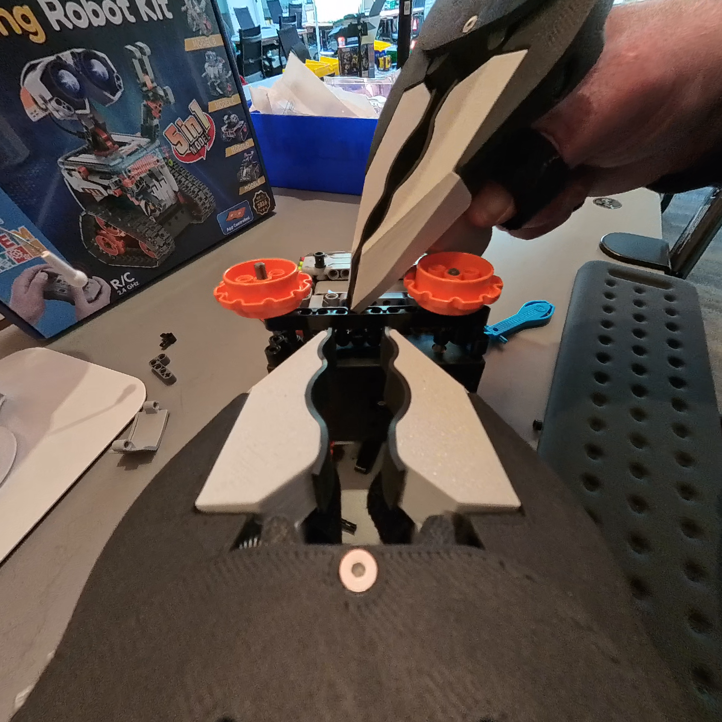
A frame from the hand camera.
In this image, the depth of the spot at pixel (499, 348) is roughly 0.271m.
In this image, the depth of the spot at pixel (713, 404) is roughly 0.206m.
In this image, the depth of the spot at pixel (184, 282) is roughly 0.353m.
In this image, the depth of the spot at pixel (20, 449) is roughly 0.223m.
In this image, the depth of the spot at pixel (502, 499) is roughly 0.064m.
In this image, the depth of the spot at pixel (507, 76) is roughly 0.099m.
